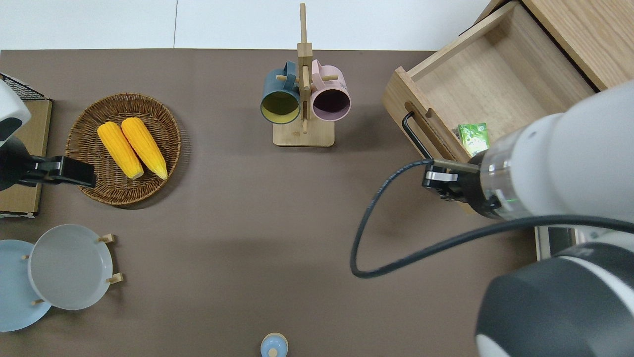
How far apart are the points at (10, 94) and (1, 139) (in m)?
0.05
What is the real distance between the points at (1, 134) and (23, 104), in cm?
3.7
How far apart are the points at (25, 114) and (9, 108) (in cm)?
1.3
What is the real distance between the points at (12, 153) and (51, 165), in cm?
4.2
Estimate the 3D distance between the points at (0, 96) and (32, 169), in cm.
10.7
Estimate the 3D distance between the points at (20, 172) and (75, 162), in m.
0.06
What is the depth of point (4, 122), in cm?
34.6
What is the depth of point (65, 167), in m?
0.44
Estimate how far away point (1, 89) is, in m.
0.35
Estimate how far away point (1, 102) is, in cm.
34.8
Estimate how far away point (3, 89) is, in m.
0.35
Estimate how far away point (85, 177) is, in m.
0.47
